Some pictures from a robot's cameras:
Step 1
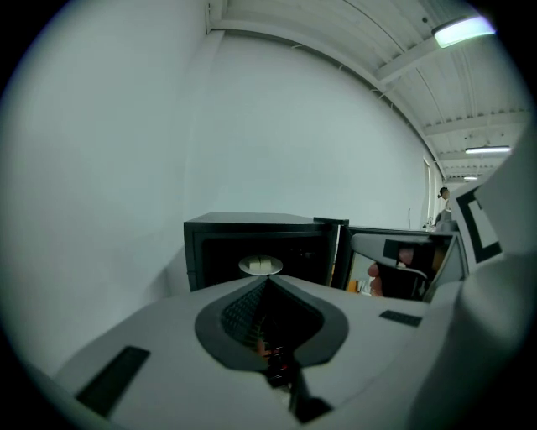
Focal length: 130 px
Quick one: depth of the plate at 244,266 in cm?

38.7 cm

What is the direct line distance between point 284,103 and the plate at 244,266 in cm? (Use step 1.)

104.9 cm

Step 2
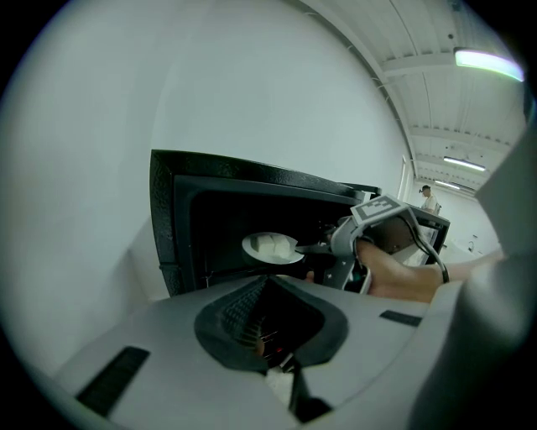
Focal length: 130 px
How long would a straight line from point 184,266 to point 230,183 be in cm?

9.5 cm

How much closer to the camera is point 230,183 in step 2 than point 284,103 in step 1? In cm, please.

63.1 cm

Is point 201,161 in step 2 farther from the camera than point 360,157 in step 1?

Nope

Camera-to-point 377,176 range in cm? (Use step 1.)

104.5 cm

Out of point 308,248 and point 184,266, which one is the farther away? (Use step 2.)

Point 308,248

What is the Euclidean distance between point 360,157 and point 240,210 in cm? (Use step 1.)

116.5 cm

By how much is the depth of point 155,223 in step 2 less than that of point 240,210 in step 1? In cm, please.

63.9 cm

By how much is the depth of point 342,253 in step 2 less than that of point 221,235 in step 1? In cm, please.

11.4 cm

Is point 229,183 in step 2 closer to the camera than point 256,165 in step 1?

Yep

